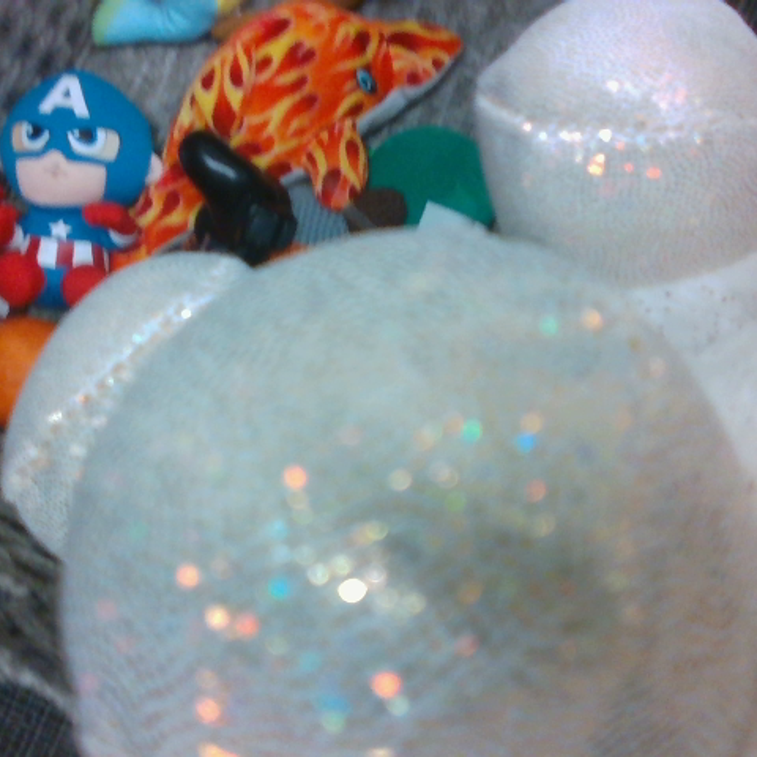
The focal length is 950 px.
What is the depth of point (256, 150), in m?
0.64
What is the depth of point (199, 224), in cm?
66.3
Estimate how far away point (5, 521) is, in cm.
50.1
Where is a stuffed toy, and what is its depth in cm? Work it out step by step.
Position in the image: (311, 74)
Opposite edges: (196, 81), (353, 195)
Apparent span = sqrt((353 - 196)^2 + (195 - 81)^2) = 194 px
Real span ≈ 12.8 cm
Depth = focal length * real span / apparent span = 950 * 12.8 / 194 = 62.7 cm
